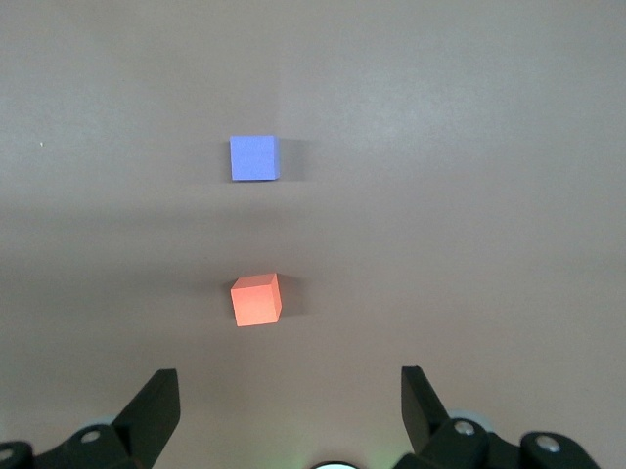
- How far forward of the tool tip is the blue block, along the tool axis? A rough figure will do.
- roughly 374 mm
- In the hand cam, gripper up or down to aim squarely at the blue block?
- up
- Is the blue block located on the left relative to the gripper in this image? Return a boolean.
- true
